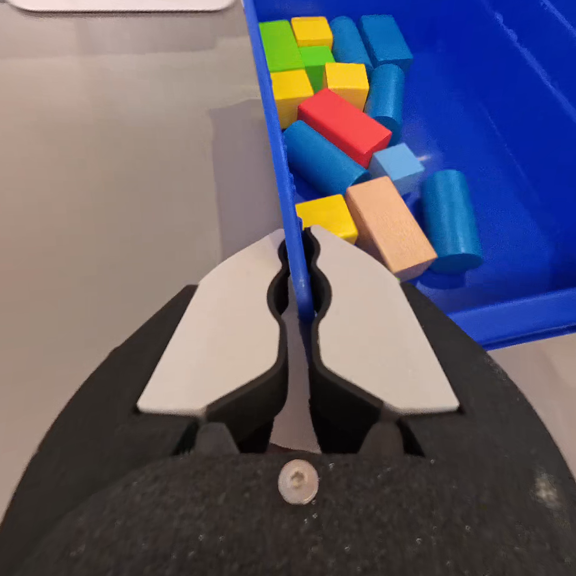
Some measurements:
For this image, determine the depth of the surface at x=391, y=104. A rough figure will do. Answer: 9 inches
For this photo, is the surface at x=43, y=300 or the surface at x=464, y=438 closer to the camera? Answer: The surface at x=464, y=438
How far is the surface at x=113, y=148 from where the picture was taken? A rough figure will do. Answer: 11 inches
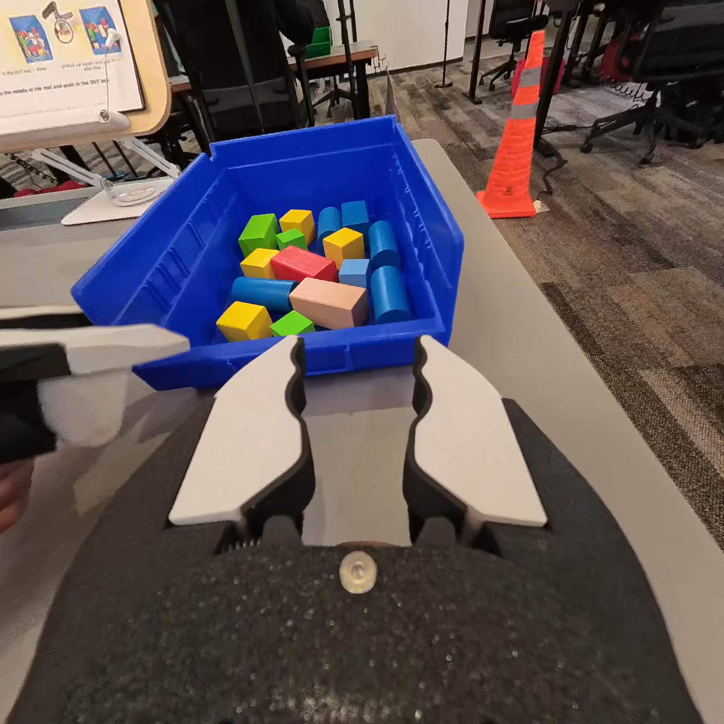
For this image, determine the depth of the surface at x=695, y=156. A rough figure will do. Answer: 75 inches
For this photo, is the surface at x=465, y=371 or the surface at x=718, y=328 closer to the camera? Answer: The surface at x=465, y=371
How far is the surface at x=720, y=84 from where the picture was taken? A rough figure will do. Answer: 74 inches
